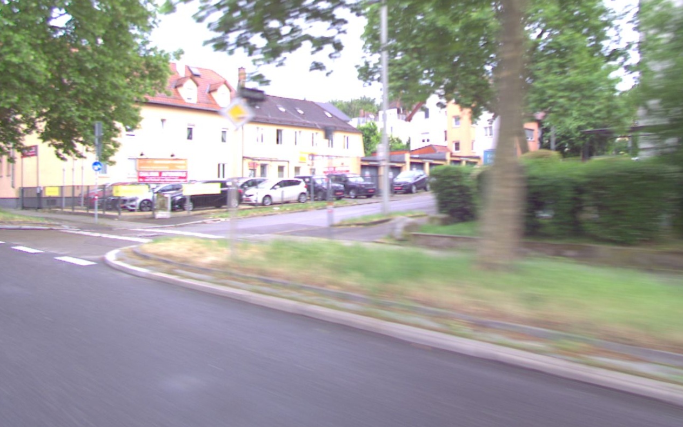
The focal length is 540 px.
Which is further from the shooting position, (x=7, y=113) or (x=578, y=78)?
(x=7, y=113)

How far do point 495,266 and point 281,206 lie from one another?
75.6ft

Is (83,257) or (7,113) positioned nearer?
(83,257)

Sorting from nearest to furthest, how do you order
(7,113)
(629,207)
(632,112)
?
(629,207), (632,112), (7,113)

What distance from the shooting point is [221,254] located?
9695mm

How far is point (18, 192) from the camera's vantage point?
3744 cm

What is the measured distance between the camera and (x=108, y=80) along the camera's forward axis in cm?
2643

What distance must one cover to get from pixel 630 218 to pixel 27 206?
36826mm

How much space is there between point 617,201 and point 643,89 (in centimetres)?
245

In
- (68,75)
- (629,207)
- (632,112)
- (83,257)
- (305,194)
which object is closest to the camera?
(629,207)

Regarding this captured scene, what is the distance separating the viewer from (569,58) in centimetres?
2161

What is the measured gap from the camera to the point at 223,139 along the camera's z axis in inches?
1916

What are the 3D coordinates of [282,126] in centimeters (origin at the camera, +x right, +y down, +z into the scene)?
(-566, -827, 5257)

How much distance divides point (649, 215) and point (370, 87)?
18.5 meters

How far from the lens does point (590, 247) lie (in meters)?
10.5

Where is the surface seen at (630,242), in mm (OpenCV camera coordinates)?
(5669, 564, 10277)

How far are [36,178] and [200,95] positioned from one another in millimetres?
14874

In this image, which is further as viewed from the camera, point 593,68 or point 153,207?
point 153,207

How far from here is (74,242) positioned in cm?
1602

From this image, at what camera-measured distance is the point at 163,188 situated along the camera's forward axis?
30.1m

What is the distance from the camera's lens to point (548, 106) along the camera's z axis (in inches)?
811

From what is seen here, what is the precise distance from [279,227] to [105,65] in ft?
33.9

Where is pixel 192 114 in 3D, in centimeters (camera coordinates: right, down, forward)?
(-1255, -819, 4600)
